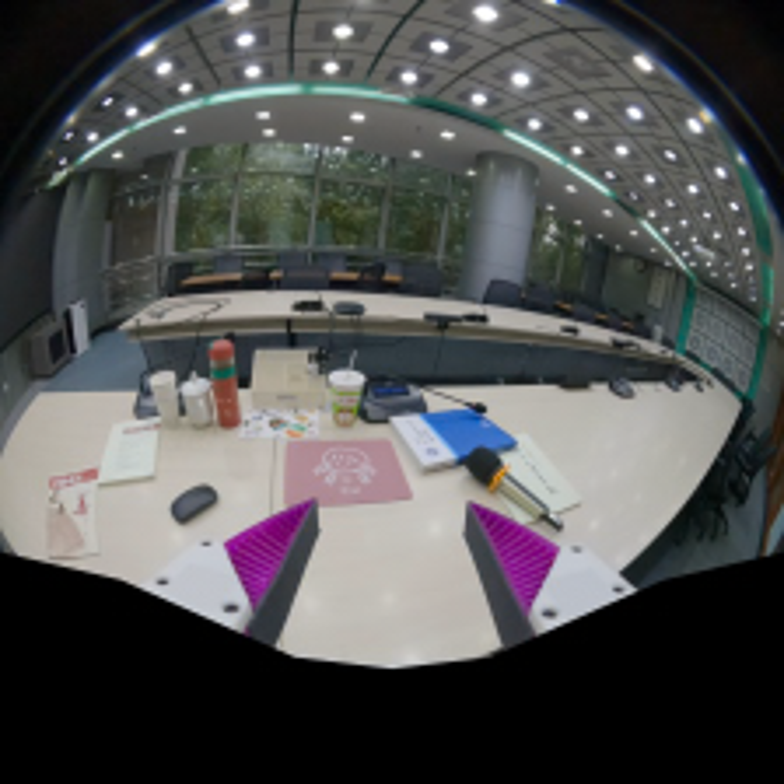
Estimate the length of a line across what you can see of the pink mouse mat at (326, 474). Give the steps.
Real size ≈ 25.3 cm
Edge pixels: (285, 474), (400, 474)
Size in the image = 400 - 285 = 115 px
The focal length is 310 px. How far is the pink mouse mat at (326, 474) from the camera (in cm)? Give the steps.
Depth = focal length · real size / size in the image = 310 · 25.3 / 115 = 68.2 cm
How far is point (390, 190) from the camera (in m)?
4.80
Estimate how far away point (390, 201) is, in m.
4.93
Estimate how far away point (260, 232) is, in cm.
440.4
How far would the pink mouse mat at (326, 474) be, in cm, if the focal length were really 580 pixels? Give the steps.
Depth = focal length · real size / size in the image = 580 · 25.3 / 115 = 127.6 cm
